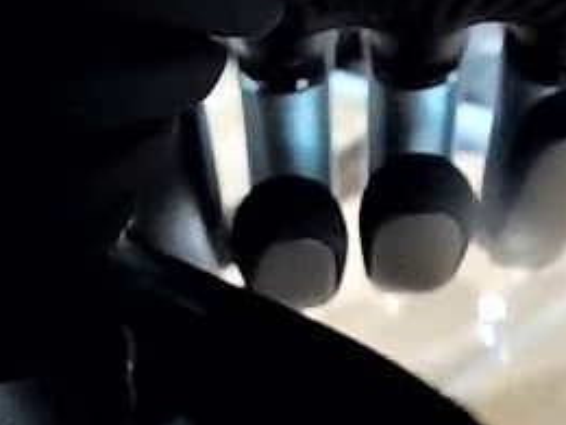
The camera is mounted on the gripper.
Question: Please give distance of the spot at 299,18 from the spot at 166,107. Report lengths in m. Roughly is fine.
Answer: 0.04

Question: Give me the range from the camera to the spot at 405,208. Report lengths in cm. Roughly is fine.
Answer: 11

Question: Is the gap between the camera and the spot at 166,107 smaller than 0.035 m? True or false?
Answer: false

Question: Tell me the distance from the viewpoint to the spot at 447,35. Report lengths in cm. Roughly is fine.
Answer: 10

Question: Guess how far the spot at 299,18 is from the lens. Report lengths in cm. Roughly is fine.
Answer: 9

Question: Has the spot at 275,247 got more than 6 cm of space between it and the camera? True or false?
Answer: true

